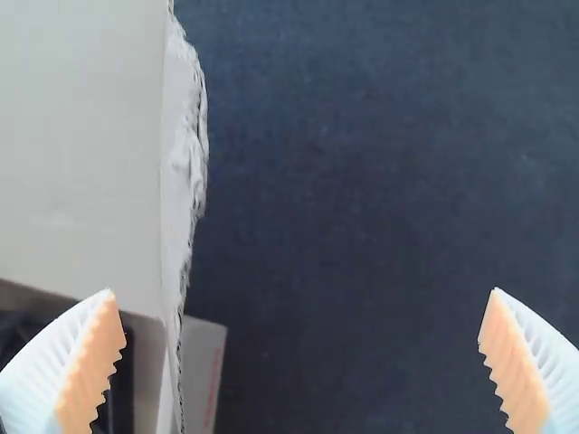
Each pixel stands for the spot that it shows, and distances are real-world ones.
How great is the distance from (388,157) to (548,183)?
0.106 meters

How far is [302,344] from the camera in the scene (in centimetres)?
26.5

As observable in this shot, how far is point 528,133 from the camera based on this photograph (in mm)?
284

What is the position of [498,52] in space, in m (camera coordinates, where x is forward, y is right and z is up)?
(0.298, 0.140, 0.121)

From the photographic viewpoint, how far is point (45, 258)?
181 mm

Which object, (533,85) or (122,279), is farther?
(533,85)

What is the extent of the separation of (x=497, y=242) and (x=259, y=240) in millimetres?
138

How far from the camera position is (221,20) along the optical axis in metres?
0.315

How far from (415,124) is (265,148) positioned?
0.300 feet

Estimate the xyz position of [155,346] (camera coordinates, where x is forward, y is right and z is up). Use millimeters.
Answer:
(269, -81, -68)

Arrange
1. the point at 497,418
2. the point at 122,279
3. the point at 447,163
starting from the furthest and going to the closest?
the point at 447,163 → the point at 497,418 → the point at 122,279

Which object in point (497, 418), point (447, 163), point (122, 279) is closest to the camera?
point (122, 279)

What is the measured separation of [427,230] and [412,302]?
4.2 centimetres

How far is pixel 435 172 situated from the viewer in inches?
11.09

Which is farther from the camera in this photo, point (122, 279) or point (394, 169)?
point (394, 169)

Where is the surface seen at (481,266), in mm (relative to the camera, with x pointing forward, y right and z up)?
(268, 106, -22)

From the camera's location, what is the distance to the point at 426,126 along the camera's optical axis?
0.288 m

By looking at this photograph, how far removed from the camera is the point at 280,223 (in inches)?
11.06

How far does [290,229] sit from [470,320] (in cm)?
11.5

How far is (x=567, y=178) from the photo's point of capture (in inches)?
10.85

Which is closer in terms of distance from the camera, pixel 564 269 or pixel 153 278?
pixel 153 278

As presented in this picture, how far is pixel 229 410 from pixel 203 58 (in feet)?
0.725

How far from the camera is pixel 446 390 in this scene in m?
0.253
